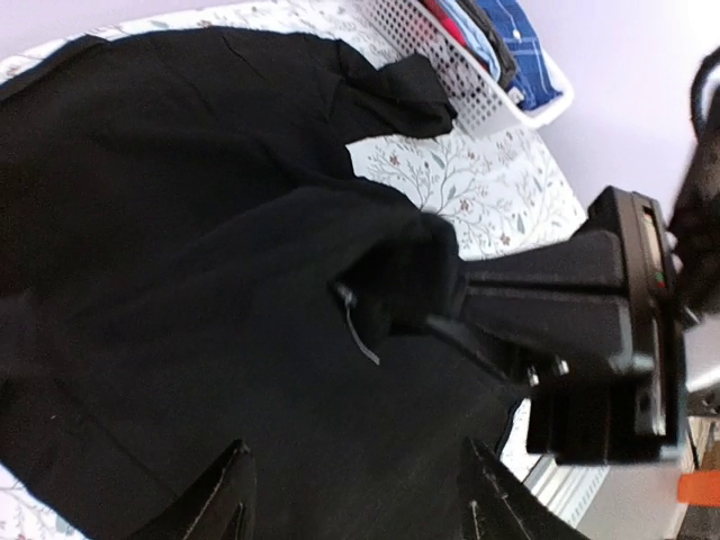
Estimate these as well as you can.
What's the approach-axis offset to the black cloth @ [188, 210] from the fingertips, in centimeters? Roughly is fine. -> approximately 23 centimeters
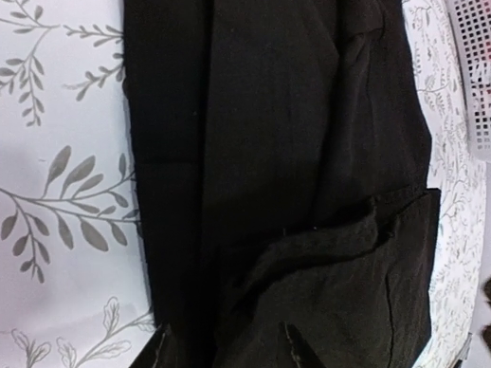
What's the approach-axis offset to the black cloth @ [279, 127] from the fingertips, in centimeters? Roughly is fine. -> approximately 7 centimeters
